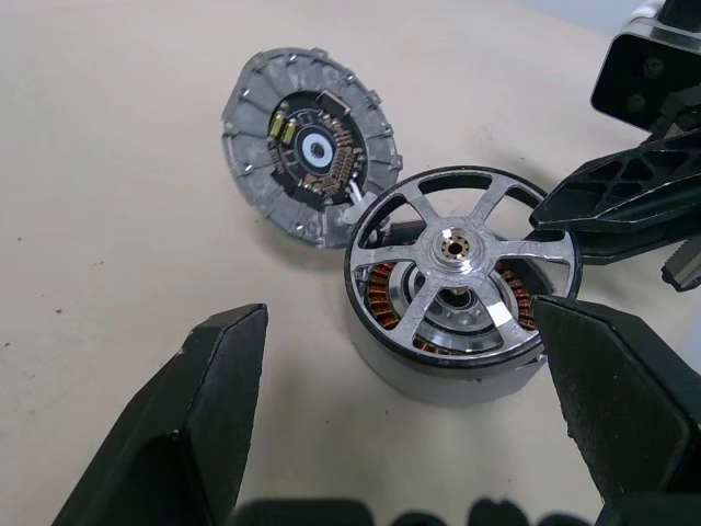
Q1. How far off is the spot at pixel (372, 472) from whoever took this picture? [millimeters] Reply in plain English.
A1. Maybe 148 millimetres.

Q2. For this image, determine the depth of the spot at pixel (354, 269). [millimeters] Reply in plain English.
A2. About 164 millimetres from the camera.

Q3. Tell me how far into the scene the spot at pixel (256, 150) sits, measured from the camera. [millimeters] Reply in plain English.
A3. I'd estimate 158 millimetres.

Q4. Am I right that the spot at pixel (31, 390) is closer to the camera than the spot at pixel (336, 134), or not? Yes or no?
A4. yes

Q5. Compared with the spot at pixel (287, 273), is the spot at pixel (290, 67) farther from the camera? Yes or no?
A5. no

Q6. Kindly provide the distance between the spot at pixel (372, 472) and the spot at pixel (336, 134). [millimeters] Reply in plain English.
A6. Approximately 133 millimetres.

